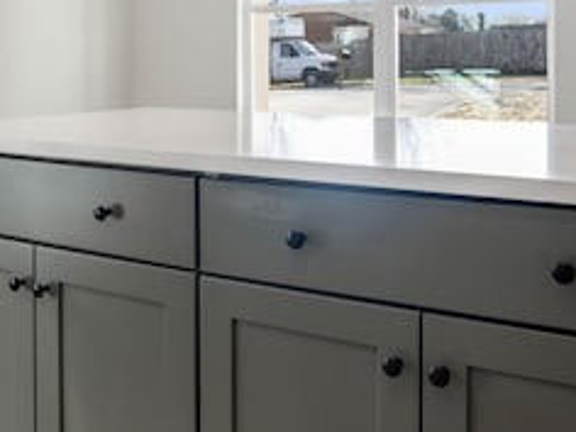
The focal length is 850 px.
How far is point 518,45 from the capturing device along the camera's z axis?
14.5 ft

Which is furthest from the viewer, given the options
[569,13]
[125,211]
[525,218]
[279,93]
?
[279,93]

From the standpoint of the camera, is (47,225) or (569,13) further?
(569,13)

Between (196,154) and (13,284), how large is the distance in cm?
52

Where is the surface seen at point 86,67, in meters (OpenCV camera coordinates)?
(-1.24, -0.91, 5.08)

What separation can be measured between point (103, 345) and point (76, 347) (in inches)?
2.6

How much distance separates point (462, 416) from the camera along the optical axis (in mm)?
1309

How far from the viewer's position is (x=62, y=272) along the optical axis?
1656 mm

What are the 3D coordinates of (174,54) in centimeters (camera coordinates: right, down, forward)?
(-72, -101, 525)

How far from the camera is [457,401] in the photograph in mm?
1309

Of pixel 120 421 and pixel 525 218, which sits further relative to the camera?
pixel 120 421

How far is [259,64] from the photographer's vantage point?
5.13m

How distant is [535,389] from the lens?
126 cm

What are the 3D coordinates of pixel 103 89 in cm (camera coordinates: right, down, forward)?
(-117, -80, 525)

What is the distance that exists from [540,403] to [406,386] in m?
0.19

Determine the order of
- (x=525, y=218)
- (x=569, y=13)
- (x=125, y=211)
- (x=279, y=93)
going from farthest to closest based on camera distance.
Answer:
(x=279, y=93)
(x=569, y=13)
(x=125, y=211)
(x=525, y=218)

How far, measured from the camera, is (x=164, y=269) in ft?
5.05

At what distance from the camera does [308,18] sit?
493 cm

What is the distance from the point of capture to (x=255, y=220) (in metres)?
1.45

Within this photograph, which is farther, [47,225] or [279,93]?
[279,93]

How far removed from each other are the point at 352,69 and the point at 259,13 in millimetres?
684

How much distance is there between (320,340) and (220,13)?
3.94 m

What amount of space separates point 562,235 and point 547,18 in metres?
3.38
